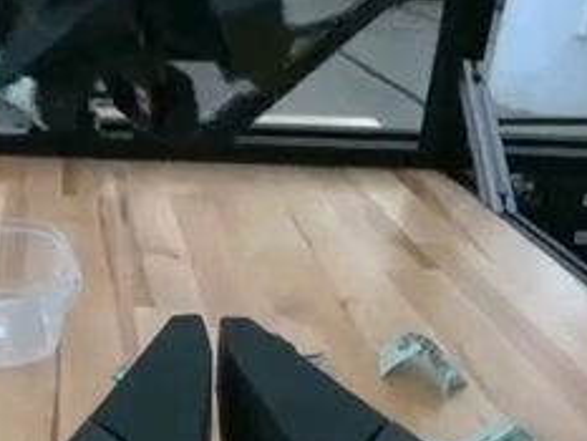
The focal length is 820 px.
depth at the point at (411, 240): 615 mm.
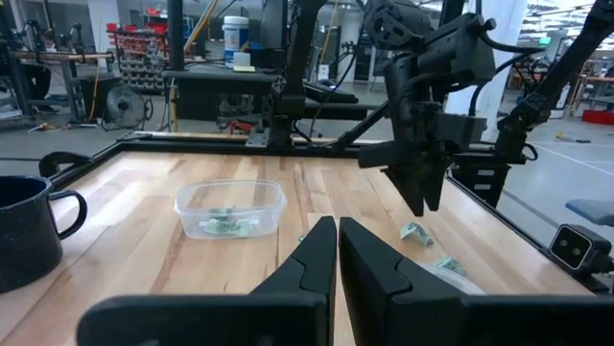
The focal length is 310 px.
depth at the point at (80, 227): 362 mm.
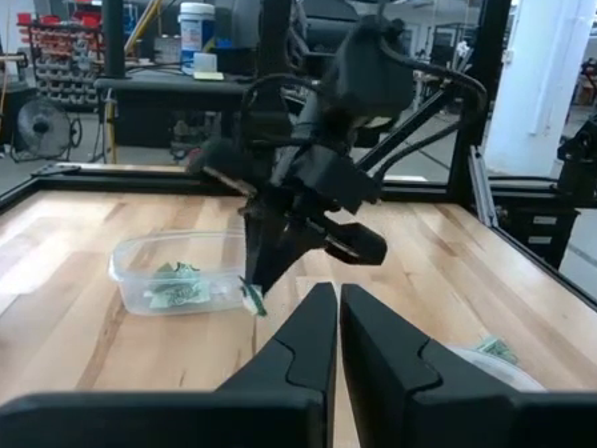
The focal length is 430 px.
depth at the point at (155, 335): 345 mm.
